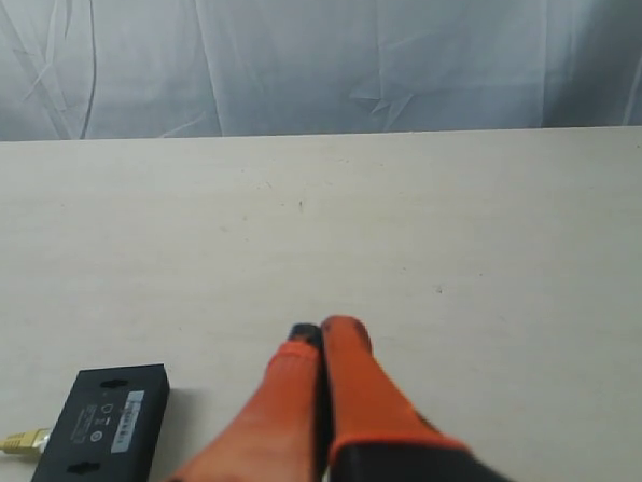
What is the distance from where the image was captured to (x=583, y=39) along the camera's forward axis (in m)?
0.688

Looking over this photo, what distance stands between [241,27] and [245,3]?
3.3 cm

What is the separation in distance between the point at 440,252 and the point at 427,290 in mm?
52

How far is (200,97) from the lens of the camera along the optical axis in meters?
0.819

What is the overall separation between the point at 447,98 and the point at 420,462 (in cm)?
75.2

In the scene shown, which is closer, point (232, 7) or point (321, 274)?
point (321, 274)

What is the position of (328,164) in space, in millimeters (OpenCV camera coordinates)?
(8, -90, 619)

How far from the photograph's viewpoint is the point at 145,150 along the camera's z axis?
2.247 feet

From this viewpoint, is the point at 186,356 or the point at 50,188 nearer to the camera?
the point at 186,356

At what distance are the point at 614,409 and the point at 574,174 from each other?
0.305 meters

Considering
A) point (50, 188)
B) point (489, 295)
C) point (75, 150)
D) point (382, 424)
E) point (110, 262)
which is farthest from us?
point (75, 150)

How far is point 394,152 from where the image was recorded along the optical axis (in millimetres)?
632

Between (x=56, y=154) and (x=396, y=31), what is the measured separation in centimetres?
48.1

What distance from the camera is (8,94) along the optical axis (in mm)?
861

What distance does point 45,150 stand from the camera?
2.315 feet

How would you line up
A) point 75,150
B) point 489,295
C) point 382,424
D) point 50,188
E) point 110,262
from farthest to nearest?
1. point 75,150
2. point 50,188
3. point 110,262
4. point 489,295
5. point 382,424

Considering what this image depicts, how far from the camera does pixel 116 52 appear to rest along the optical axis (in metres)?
0.796

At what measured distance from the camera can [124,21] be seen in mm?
766

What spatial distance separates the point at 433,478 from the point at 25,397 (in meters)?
0.372

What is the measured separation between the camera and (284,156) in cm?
64.4

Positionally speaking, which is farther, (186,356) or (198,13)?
(198,13)

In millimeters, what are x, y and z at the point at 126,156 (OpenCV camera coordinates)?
(-247, -107, 673)

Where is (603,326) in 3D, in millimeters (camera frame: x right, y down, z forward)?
(198, 59, 379)
